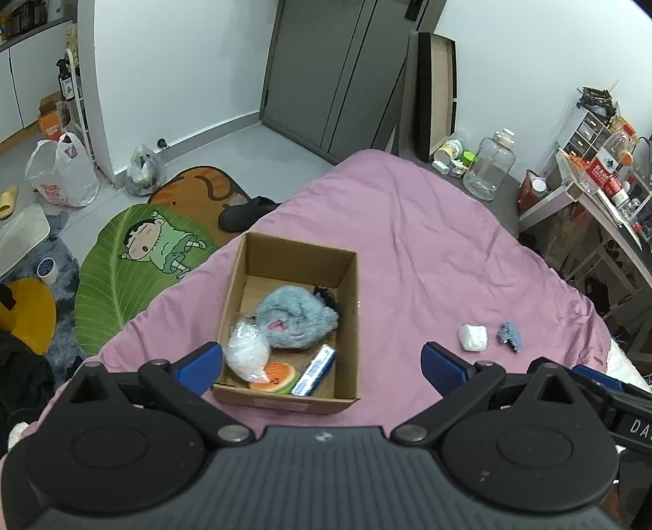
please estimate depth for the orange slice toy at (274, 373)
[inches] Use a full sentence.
The range from the camera to the orange slice toy at (274, 373) is 14 inches.
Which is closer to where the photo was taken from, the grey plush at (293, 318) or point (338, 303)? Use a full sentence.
Checking the grey plush at (293, 318) against point (338, 303), the one with less depth is the grey plush at (293, 318).
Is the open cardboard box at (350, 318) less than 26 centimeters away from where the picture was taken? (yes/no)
No
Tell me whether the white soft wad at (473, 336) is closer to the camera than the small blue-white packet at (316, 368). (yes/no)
No
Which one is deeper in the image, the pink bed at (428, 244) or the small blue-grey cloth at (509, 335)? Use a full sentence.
Ranking the small blue-grey cloth at (509, 335) and the pink bed at (428, 244) by depth, the farther comes out as the pink bed.
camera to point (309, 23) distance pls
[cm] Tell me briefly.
Point (309, 23) sits 105 centimeters from the camera.
